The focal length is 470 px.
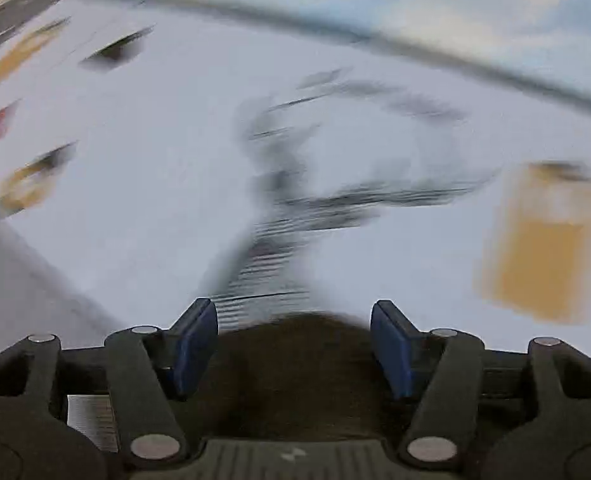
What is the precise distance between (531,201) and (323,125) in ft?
0.506

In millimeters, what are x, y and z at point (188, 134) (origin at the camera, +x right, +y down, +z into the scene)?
(-82, -80, 351)

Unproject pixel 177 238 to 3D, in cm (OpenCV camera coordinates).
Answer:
(-7.4, -0.1, 29.5)

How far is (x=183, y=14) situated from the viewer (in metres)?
0.464

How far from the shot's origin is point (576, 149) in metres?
0.294

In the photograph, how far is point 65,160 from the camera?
354mm

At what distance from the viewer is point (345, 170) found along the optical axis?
0.309 meters

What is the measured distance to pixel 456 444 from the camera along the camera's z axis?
6.4 cm

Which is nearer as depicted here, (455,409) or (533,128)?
(455,409)

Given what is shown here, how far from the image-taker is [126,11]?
49.3cm

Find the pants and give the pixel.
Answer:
[304,381]

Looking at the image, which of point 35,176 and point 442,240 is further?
point 35,176

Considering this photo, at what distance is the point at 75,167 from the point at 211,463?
0.342m

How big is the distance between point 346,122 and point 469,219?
0.116m

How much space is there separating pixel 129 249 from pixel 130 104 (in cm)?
15.4

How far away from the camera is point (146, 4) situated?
49.5 cm

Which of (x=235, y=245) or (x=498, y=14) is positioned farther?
(x=498, y=14)

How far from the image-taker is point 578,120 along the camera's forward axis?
0.309 m
